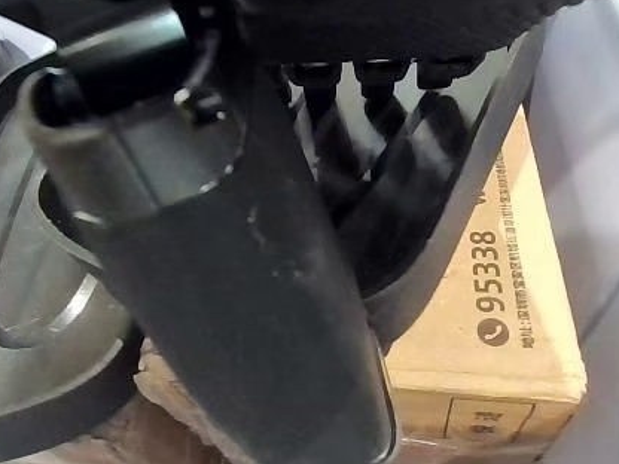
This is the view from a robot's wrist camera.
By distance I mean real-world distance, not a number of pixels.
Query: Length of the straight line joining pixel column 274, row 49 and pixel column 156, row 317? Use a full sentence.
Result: The distance separating pixel column 274, row 49 and pixel column 156, row 317 is roughly 1.6 inches.
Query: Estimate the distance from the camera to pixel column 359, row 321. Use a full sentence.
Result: Looking through the camera, pixel column 359, row 321 is about 3.1 inches away.
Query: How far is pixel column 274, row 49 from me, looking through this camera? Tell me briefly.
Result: The depth of pixel column 274, row 49 is 2.3 inches.
